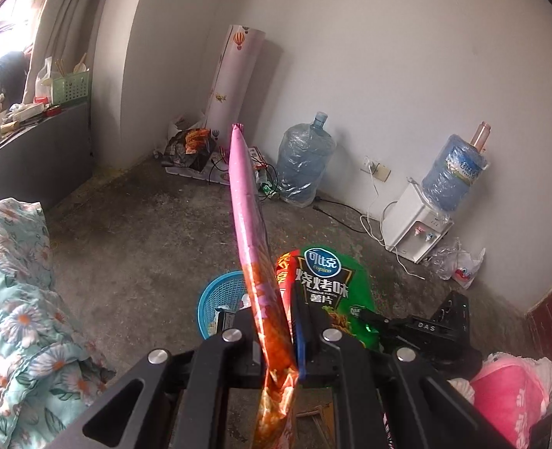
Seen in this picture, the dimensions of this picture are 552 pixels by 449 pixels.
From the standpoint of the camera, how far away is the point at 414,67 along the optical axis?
2.902ft

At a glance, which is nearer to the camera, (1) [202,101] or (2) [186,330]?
(2) [186,330]

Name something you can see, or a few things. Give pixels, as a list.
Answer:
- pink-and-orange snack bag (252, 242)

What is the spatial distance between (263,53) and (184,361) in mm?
1385

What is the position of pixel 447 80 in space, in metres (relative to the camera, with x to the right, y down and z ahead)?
(0.905, -0.778, 0.846)

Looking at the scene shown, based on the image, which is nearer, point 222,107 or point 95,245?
point 95,245

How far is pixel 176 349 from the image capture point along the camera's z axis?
568 mm

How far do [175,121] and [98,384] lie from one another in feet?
4.346

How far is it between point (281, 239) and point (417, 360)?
985 millimetres

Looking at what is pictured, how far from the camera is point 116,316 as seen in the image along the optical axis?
0.561 m

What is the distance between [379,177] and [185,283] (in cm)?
117.0

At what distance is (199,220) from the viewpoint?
964 mm

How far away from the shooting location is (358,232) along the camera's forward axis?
1290 millimetres

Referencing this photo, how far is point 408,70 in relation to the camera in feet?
2.983

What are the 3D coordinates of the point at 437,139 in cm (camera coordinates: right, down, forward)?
(90.4, -48.4, 105.5)

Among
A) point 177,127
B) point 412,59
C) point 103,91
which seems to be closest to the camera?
point 103,91

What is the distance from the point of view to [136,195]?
0.942m

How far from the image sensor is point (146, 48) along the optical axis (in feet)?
2.378
